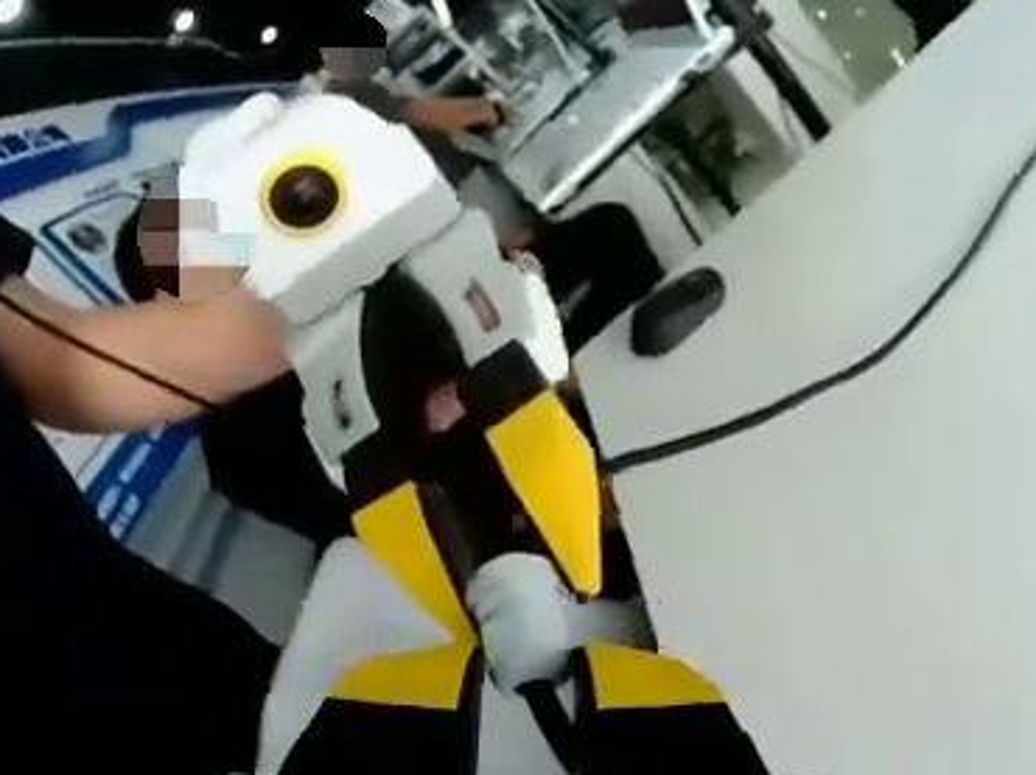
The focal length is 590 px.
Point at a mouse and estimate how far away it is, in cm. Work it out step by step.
Position in the image: (687, 300)
Edge pixels: (632, 349), (717, 272)
Size in the image = sqrt((717 - 632)^2 + (349 - 272)^2) = 115 px
Physical size ≈ 9.9 cm
Distance from the camera = focal length * physical size / size in the image = 590 * 9.9 / 115 = 50.8 cm
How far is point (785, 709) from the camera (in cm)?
21.5
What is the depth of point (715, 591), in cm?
29.6
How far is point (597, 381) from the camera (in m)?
0.54
